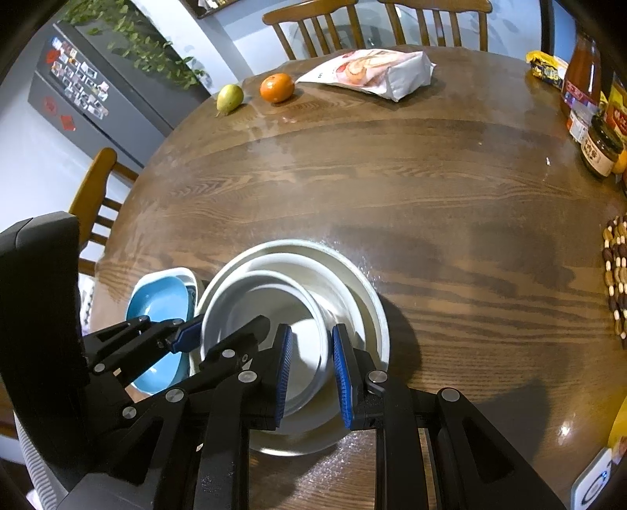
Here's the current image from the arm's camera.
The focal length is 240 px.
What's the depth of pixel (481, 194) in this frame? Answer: 0.181 metres.
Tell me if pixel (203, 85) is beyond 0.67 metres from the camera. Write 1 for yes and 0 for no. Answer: 1
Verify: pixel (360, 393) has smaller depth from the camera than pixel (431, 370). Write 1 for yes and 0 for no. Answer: 1
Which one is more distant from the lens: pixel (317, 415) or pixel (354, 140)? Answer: Pixel (354, 140).
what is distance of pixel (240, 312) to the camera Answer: 0.155 metres.
